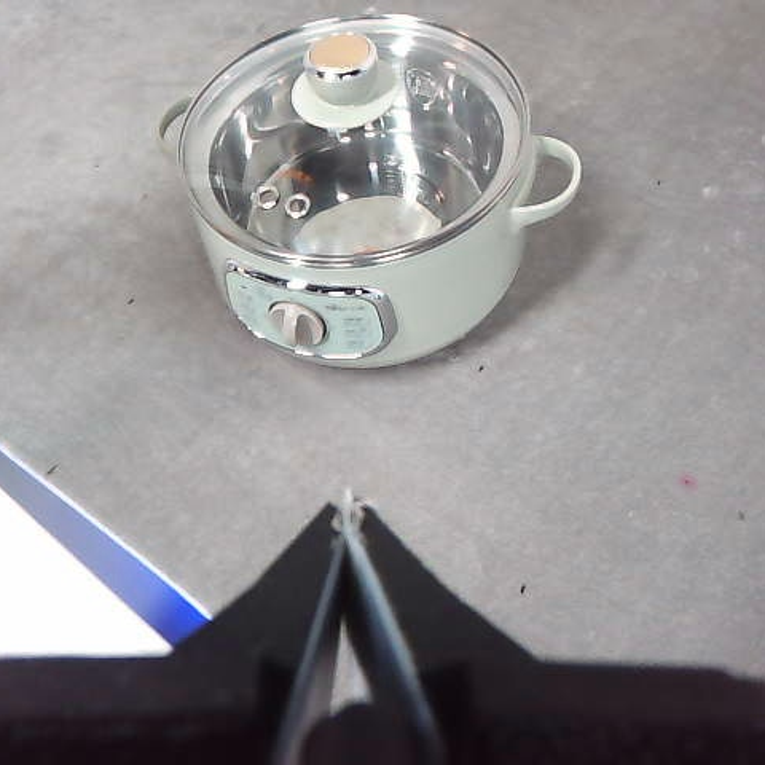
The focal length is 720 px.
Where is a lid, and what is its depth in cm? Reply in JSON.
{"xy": [349, 144], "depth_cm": 56.8}
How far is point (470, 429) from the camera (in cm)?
51.4
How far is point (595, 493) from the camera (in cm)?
48.0
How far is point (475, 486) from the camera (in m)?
0.492
